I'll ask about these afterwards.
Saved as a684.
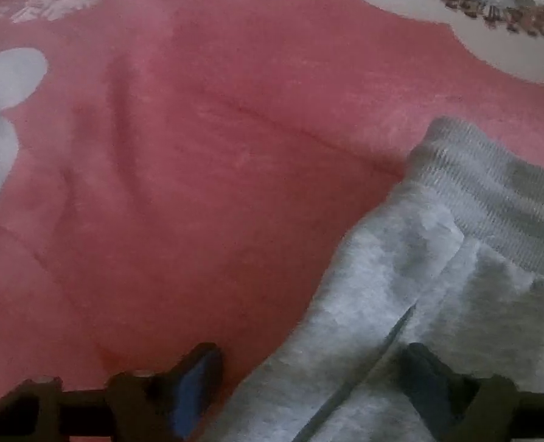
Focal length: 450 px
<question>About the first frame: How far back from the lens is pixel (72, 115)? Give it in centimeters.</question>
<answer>24.4</answer>
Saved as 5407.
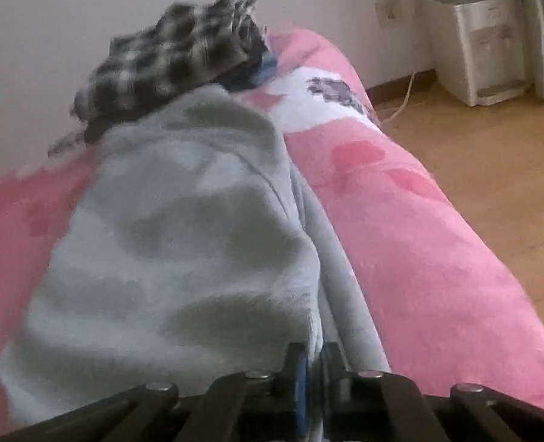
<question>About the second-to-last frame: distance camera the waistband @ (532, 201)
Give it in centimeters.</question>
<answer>14.9</answer>
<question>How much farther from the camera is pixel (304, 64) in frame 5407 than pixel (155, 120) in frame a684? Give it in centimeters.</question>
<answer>35.8</answer>
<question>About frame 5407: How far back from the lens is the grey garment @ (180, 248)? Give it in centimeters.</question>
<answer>29.8</answer>
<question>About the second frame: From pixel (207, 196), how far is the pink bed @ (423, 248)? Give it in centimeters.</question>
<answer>15.5</answer>
